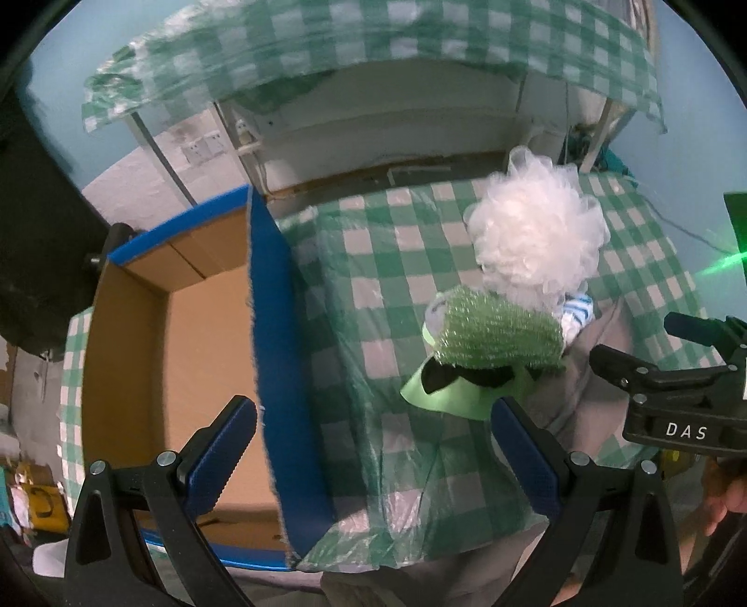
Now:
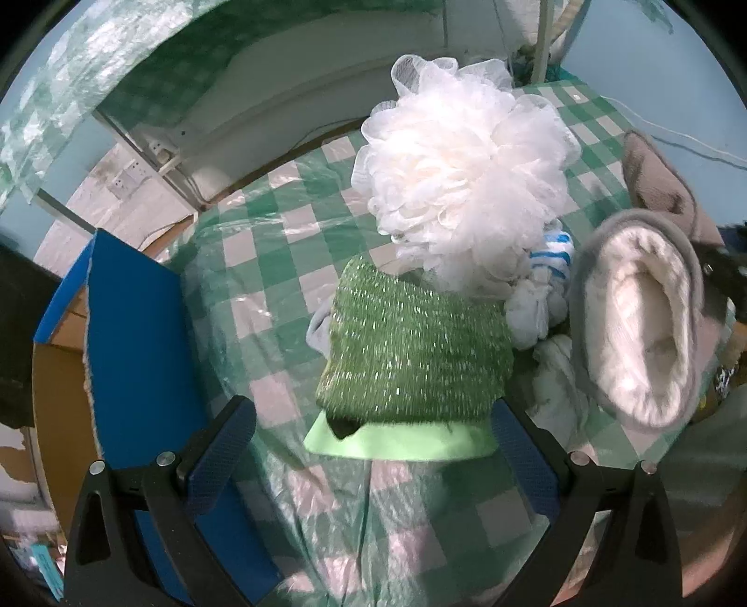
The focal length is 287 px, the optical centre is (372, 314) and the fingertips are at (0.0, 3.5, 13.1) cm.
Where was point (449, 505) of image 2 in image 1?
[493, 460]
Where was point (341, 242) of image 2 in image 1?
[438, 260]
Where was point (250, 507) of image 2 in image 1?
[328, 448]
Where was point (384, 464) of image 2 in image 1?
[453, 419]
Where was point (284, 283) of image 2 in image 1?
[394, 277]
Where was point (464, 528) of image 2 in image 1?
[501, 480]
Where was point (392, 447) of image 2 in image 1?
[463, 406]
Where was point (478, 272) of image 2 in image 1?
[538, 302]
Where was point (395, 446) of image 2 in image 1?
[465, 405]
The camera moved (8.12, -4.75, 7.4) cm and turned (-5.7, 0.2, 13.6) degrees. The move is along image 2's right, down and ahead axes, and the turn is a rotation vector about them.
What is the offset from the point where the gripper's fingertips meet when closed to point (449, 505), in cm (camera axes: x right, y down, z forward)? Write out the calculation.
Match in image 1: (493, 460)
Lens distortion: too large to triangulate
Depth ≈ 15.2 cm
Right of the camera ≈ 5.0 cm
Down from the camera ≈ 12.5 cm
Offset = (right, down, depth) − fingertips = (5.0, 12.5, 15.2) − (0.0, 3.5, 13.1) = (5.0, 9.0, 2.1) cm
Between the fingers? no
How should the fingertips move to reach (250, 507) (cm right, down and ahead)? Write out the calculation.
Match in image 1: (328, 448)
Lens distortion: too large to triangulate
Depth ≈ 17.0 cm
Right of the camera ≈ -9.4 cm
Down from the camera ≈ 15.0 cm
Offset = (right, down, depth) − fingertips = (-9.4, 15.0, 17.0) − (0.0, 3.5, 13.1) = (-9.4, 11.5, 3.9) cm
Between the fingers? no
